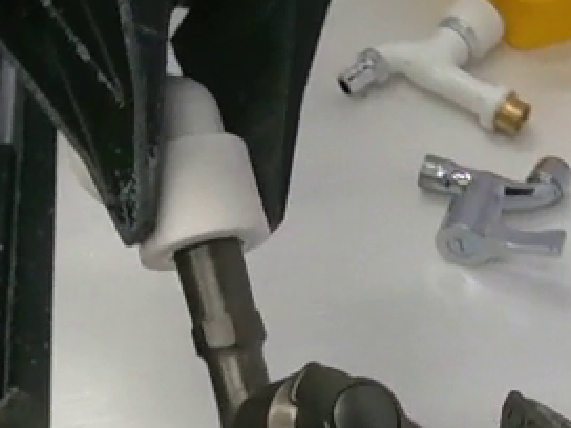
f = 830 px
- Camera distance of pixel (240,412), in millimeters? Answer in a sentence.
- The depth of pixel (240,412) is 202 mm.
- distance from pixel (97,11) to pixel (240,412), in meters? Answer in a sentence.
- The estimated distance from pixel (240,412) to pixel (97,11) is 0.112 m.
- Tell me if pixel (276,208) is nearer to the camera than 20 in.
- Yes.
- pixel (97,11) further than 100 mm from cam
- Yes.
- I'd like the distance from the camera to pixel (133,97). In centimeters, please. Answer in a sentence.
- Pixel (133,97) is at a depth of 21.7 cm.
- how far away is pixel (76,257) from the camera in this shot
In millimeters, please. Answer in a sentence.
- The camera is separated from pixel (76,257) by 467 mm.
